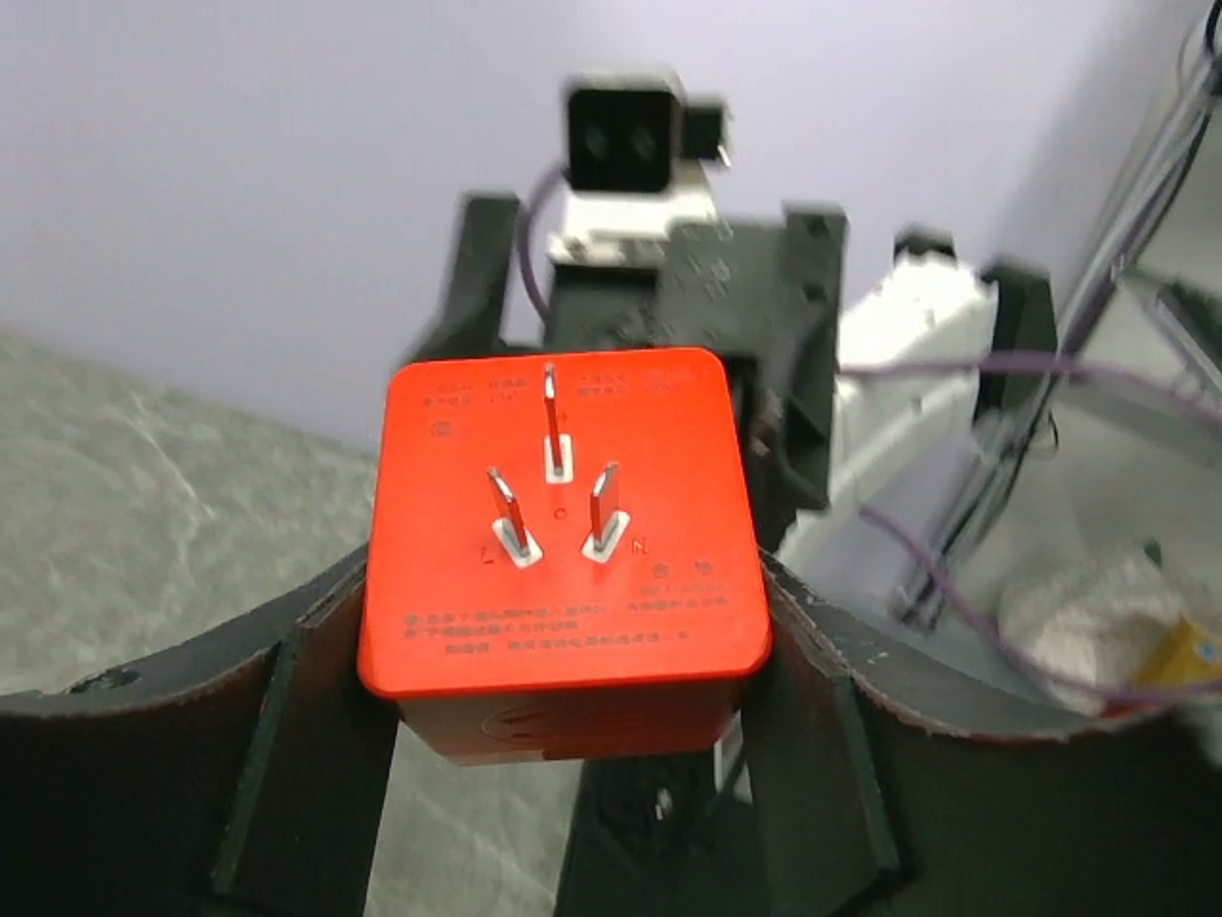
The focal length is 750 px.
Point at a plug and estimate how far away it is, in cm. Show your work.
Position in the image: (579, 612)
Edges: (370, 565), (755, 547)
Span in the image = √((755 − 370)² + (565 − 547)²) = 385 px
Actual span ≈ 5.7 cm
Distance = focal length × actual span / span in the image = 750 × 5.7 / 385 = 11.1 cm
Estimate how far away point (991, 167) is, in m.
0.653
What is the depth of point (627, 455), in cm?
11.7
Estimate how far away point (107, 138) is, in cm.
68.3
